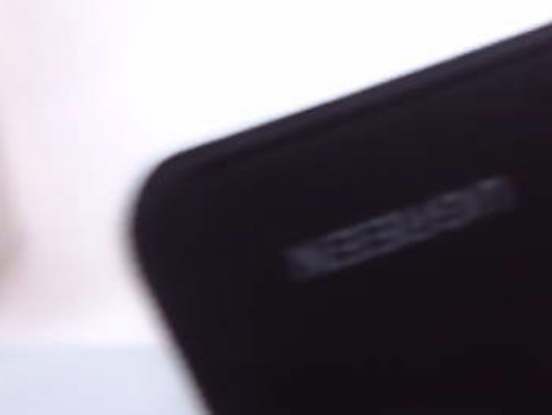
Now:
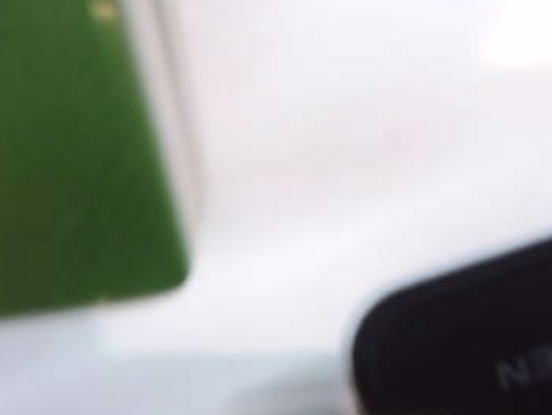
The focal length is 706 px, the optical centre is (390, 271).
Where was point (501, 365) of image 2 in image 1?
[291, 250]
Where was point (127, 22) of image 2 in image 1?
moved
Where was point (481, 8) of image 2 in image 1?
out of view
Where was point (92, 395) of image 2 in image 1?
out of view
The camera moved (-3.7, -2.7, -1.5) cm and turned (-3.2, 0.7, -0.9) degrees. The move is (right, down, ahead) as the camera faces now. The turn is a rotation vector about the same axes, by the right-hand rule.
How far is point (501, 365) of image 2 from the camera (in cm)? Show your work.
Match in image 1: (291, 250)
Lens distortion: small
With the camera's turn undone = (291, 250) rotated by (3.2, -0.7, 0.9) degrees = (283, 209)
Shift in x = 283 - 501 = -218 px
Pixels from centre = 283 - 390 = -107 px
Depth = (focal length * move right - pixels from centre * move ahead) / shift = (706 * (-3.7) - (-107) * (-1.5)) / (-218) = (-2612.2 - 160.5) / (-218) = -2772.7 / (-218) = 12.7 cm
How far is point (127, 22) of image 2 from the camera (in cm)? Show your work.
Match in image 1: it moved, so can't triangulate
Depth by eye ≈ 5.4 cm
